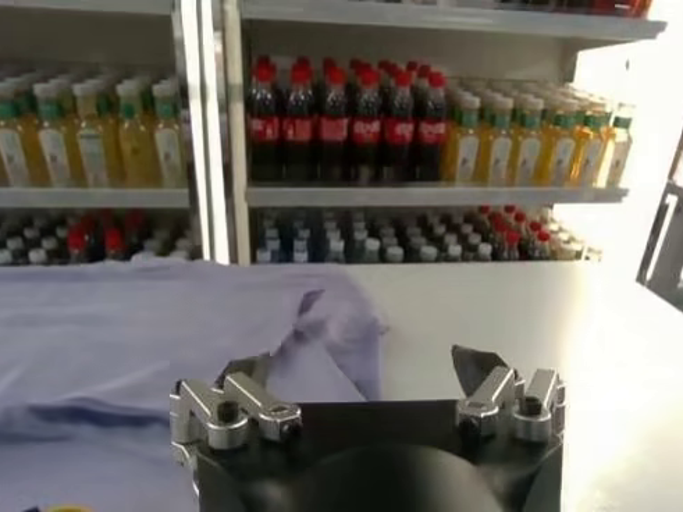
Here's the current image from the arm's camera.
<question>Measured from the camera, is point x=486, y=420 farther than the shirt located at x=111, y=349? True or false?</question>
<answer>False.</answer>
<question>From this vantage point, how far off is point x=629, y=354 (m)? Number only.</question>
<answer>0.358</answer>
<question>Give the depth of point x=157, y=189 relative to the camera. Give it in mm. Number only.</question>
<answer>934</answer>
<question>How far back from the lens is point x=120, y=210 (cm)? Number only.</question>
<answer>114.3</answer>
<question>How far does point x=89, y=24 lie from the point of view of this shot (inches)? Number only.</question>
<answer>44.4</answer>
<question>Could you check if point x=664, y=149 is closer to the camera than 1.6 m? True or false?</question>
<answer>True.</answer>
